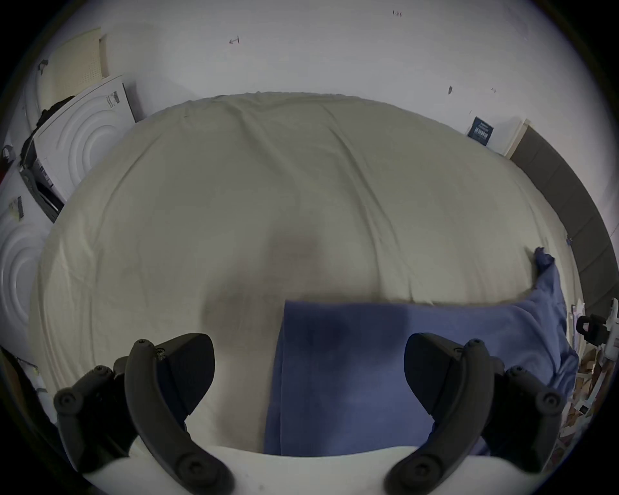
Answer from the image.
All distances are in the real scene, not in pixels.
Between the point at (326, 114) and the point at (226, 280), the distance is forty-two centimetres.
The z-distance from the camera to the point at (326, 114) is thirty-six centimetres.
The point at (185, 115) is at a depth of thirty-nine centimetres.
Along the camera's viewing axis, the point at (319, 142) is twenty-seven centimetres out.
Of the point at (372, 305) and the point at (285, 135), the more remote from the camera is the point at (285, 135).
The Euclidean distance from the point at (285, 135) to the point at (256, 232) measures twenty-one centimetres.
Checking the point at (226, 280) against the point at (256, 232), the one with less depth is the point at (226, 280).
